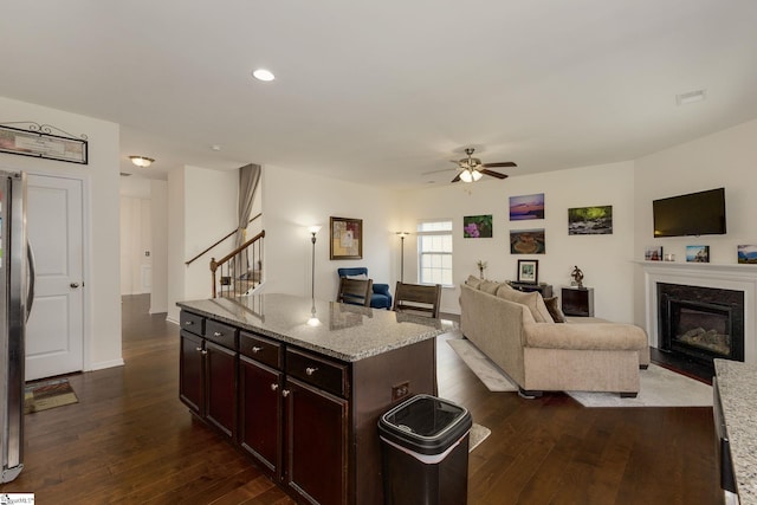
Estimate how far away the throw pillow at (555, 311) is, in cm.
361.5
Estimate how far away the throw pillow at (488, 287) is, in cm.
449.6
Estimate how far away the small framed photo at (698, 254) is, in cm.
441.4
